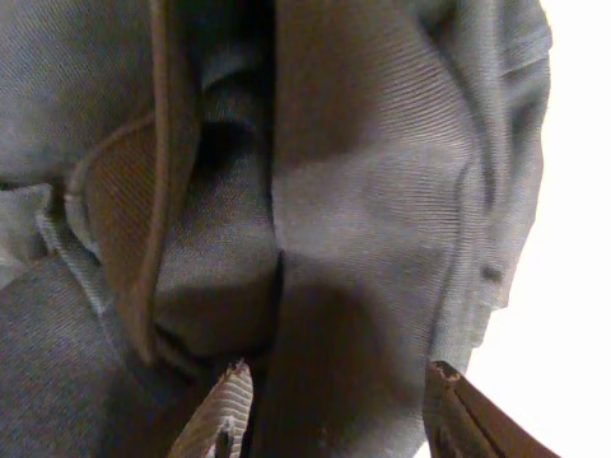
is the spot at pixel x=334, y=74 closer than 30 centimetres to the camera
yes

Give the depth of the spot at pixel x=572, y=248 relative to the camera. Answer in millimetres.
Its depth is about 204 millimetres.

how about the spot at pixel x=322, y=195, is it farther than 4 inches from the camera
yes

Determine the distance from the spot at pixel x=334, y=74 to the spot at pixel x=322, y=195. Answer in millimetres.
Just about 34 millimetres.

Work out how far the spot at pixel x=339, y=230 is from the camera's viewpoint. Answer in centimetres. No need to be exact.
It's 13 centimetres away.

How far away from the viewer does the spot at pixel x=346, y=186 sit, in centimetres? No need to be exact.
12 centimetres or so.

